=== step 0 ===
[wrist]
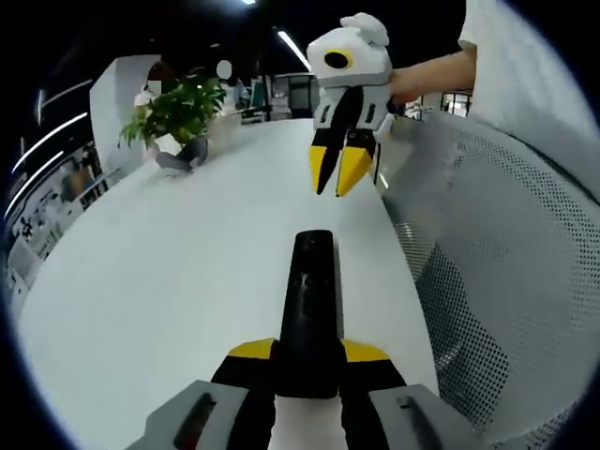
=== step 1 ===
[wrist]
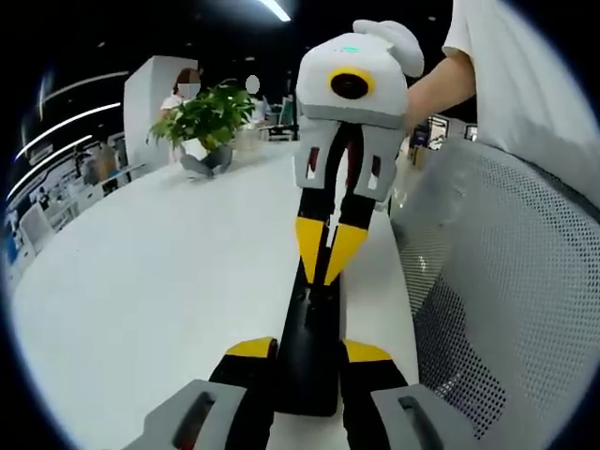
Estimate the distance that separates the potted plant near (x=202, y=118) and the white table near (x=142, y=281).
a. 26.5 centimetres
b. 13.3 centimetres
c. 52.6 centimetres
c.

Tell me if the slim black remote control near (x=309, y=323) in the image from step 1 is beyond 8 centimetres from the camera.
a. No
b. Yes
b.

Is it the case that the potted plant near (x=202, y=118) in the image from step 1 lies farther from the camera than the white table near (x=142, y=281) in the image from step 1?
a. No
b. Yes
b.

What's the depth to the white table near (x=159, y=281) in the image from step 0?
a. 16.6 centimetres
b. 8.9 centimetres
a.

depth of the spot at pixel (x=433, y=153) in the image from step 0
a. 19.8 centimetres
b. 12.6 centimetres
a.

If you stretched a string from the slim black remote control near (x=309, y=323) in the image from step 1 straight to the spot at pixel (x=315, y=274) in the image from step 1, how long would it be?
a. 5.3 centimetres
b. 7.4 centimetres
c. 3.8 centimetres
c.

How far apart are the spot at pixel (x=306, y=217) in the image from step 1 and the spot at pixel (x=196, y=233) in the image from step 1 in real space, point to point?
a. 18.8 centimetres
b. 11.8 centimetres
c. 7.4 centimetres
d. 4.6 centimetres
a.

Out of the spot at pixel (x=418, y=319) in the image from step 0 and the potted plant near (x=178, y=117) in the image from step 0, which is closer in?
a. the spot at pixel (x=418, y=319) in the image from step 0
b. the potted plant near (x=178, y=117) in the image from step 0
a.

